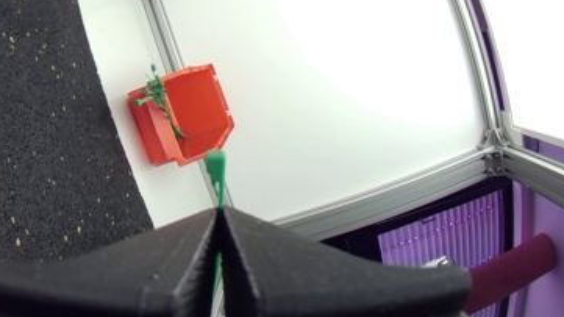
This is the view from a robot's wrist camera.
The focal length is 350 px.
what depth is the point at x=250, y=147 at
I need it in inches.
34.5 inches
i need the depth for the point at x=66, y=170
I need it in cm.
32.7 centimetres
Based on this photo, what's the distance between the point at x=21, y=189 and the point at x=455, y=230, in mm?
3026 millimetres
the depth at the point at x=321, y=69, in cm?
82.8 centimetres
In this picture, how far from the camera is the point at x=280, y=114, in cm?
85.6 centimetres
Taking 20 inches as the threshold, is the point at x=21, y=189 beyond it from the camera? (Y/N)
N
